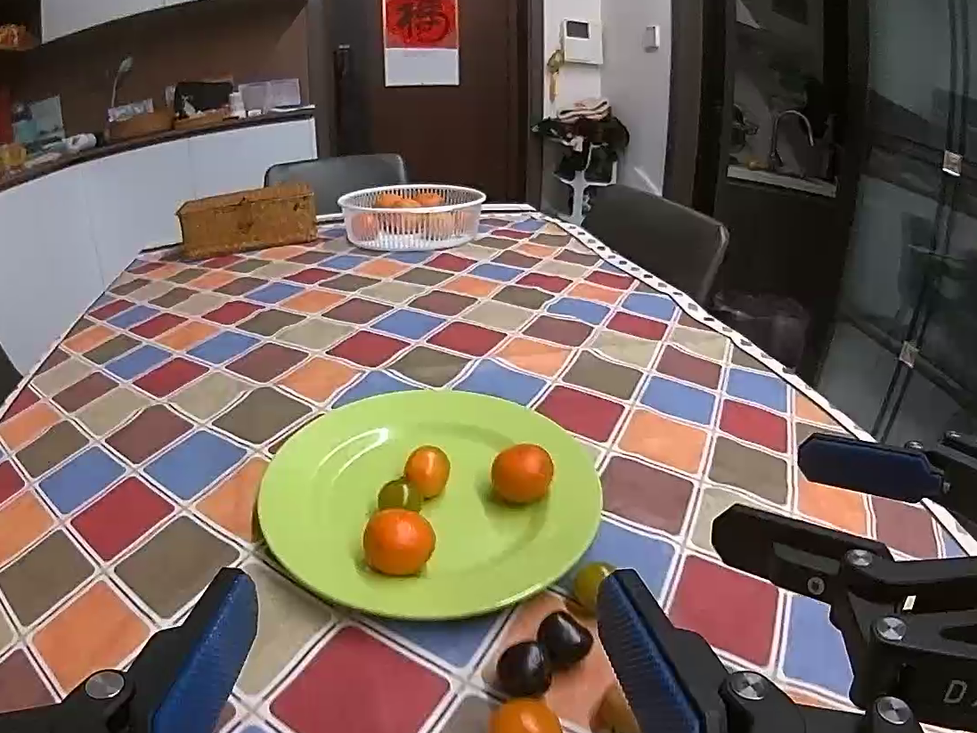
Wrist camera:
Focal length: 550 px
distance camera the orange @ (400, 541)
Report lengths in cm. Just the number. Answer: 28.6
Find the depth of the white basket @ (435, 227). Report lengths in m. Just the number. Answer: 0.882
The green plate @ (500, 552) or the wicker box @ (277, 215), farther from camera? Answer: wicker box
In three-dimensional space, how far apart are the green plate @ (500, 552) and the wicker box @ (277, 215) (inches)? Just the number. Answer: 32.1
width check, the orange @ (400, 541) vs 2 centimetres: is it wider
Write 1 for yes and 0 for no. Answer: 1
